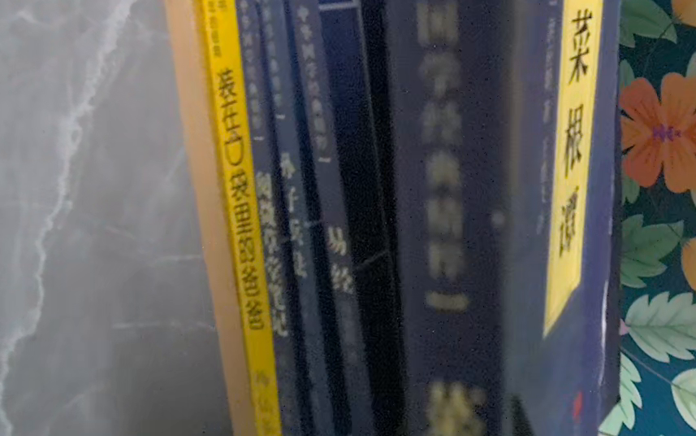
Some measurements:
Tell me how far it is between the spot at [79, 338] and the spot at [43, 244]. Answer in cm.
2.5cm
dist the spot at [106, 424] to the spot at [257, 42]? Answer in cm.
10.8cm
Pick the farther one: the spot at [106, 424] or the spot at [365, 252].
The spot at [106, 424]
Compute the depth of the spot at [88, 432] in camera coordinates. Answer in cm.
16.9cm
